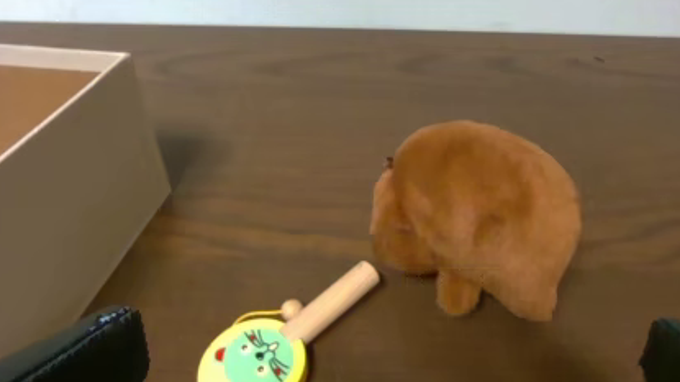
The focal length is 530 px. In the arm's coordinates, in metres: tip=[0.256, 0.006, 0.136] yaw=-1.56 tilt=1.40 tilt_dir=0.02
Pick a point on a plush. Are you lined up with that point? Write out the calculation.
Plush: pixel (477, 205)
Going straight down, the gripper lands: below the image
Error right in the image: about 0.036 m
Error up in the image: about 0.133 m
Image right, in the arm's axes = (cos(yaw), sin(yaw)) = (cos(-1.56), sin(-1.56)) = (0.011, -1.000)
Image up, in the arm's axes = (-sin(yaw), cos(yaw)) = (1.000, 0.011)
Move = error right * image right + error up * image up = 0.036 * (0.011, -1.000) + 0.133 * (1.000, 0.011) = (0.133, -0.035) m
New position = tip + move = (0.256, 0.006) + (0.133, -0.035) = (0.389, -0.029) m
Distance to move = sqrt(0.133^2 + (-0.035)^2) = 0.138 m
Lined up (within 0.02 m)? 0.138 >= 0.02, so no
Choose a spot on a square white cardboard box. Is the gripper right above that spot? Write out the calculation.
Square white cardboard box: pixel (22, 186)
Going straight down, the gripper lands: below the image
Error right in the image: about -0.167 m
Error up in the image: about 0.127 m
Image right, in the arm's axes = (cos(yaw), sin(yaw)) = (cos(-1.56), sin(-1.56)) = (0.011, -1.000)
Image up, in the arm's axes = (-sin(yaw), cos(yaw)) = (1.000, 0.011)
Move = error right * image right + error up * image up = -0.167 * (0.011, -1.000) + 0.127 * (1.000, 0.011) = (0.125, 0.168) m
New position = tip + move = (0.256, 0.006) + (0.125, 0.168) = (0.381, 0.174) m
Distance to move = sqrt(0.125^2 + 0.168^2) = 0.209 m
Lined up (within 0.02 m)? 0.209 >= 0.02, so no
